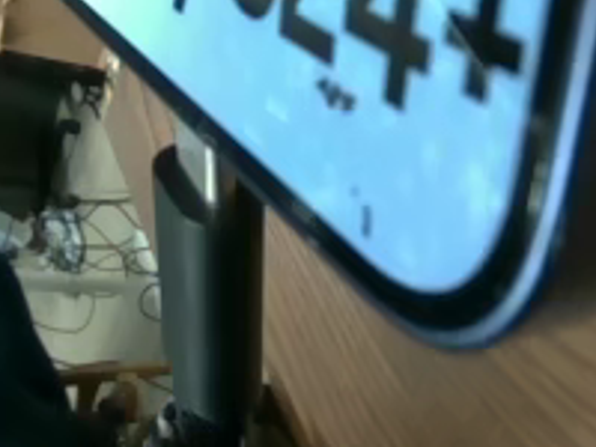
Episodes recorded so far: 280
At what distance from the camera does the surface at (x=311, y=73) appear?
0.046 m
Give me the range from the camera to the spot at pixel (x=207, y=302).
0.084 m
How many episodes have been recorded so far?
So far, 280 episodes have been recorded.
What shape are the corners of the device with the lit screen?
Rounded
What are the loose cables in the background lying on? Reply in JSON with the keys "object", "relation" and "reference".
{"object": "loose cables", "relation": "on", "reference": "pale floor"}
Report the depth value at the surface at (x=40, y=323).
3.176 m
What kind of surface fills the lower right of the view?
It is a brown surface with a wood grain.
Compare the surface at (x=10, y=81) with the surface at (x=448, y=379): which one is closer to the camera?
the surface at (x=448, y=379)
